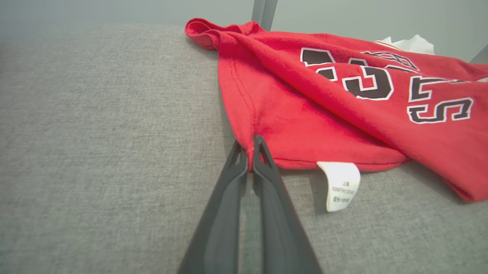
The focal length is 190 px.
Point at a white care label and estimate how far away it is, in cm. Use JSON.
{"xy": [343, 174], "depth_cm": 11.1}
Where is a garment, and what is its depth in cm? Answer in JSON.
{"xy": [348, 100], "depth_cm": 14.5}
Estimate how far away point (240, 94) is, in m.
0.145
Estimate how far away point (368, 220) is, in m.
0.106
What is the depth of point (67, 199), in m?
0.090
